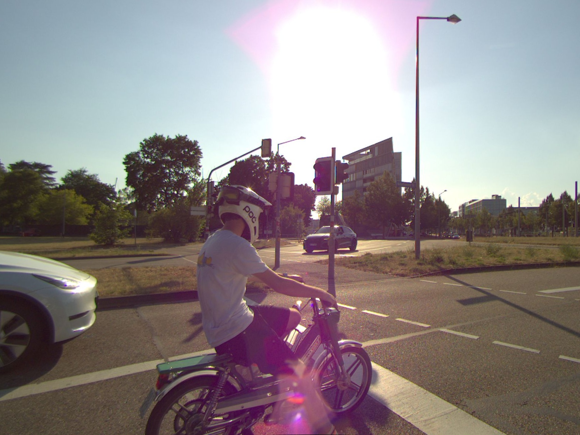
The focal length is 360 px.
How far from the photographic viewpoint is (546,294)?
7127 millimetres

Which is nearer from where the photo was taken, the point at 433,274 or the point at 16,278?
the point at 16,278

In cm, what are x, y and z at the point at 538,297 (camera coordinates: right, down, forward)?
(494, 153, 678)

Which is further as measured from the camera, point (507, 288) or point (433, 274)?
point (433, 274)

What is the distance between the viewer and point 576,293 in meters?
7.25

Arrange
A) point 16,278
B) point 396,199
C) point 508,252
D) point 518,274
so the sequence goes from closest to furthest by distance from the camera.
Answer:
point 16,278 < point 518,274 < point 508,252 < point 396,199

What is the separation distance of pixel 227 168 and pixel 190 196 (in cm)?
3634

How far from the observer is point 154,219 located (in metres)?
31.4

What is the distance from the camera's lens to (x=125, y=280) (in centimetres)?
852

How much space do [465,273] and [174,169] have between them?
6619cm

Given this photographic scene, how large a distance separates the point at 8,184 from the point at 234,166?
4209 centimetres

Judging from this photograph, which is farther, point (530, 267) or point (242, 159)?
point (242, 159)

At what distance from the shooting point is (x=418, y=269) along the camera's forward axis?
34.5ft

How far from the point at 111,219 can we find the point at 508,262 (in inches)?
991

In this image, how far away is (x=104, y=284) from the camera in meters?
7.54

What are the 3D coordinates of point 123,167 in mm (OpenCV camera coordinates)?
(-31637, -9200, 70508)

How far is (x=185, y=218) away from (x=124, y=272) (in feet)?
79.9

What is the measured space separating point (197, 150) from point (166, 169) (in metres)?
8.74

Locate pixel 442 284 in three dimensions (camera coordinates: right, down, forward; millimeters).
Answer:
(3738, 1566, 8485)

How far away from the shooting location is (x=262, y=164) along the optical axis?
68688 millimetres

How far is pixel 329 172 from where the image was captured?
9.50 metres

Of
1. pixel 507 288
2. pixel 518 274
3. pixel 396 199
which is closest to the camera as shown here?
pixel 507 288

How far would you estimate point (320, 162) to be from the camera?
9.59m
